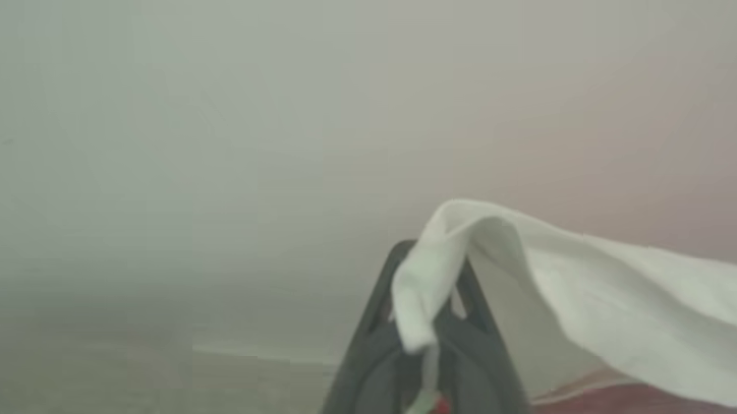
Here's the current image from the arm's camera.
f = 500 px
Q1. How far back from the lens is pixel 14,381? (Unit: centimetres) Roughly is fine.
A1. approximately 24 cm

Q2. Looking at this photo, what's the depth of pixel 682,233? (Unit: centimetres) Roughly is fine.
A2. approximately 34 cm

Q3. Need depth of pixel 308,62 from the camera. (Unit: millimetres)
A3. approximately 330 mm

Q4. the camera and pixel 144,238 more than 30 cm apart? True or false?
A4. true

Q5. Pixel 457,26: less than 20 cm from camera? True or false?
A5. false

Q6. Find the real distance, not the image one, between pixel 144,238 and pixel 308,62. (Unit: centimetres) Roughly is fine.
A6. approximately 20 cm

